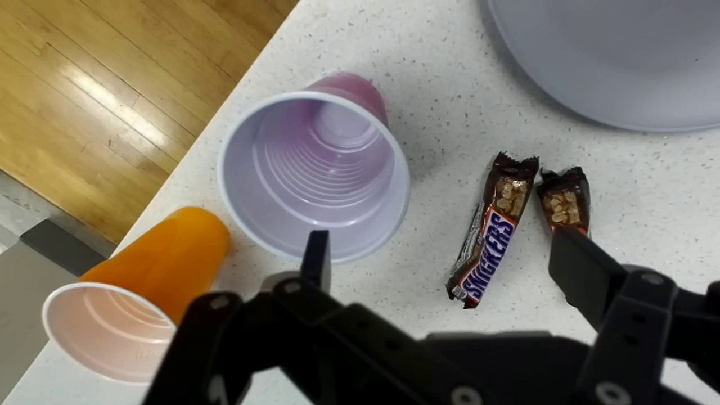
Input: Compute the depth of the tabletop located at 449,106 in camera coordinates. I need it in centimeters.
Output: 28.8 centimeters
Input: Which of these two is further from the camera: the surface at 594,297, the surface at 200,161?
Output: the surface at 200,161
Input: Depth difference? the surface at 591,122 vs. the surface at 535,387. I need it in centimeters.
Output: 20.5 centimeters
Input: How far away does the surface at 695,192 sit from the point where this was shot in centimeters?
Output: 30.2 centimeters
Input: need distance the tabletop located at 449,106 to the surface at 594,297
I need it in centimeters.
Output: 18.6 centimeters
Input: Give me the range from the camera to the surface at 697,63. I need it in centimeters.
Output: 25.7 centimeters
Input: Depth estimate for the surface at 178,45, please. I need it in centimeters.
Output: 114.7 centimeters
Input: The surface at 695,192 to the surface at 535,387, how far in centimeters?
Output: 30.9 centimeters
